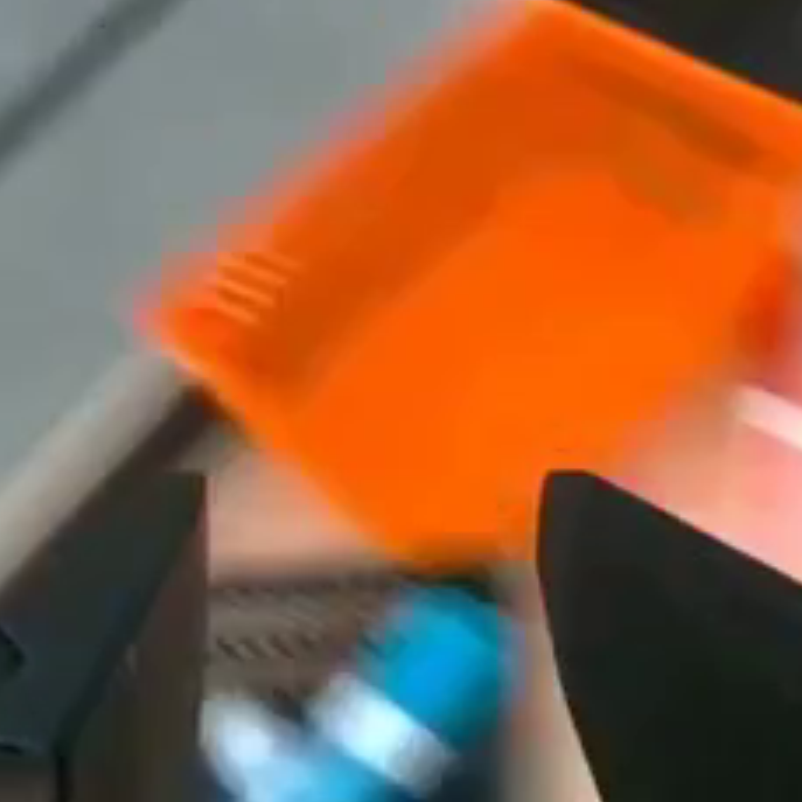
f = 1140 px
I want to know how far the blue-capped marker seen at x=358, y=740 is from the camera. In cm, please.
Estimated at 24.0 cm.
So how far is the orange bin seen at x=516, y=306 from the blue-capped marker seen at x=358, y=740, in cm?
roughly 14.7 cm
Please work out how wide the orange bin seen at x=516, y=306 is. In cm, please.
Probably around 15.3 cm.
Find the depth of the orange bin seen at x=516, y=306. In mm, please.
Somewhere near 339 mm.
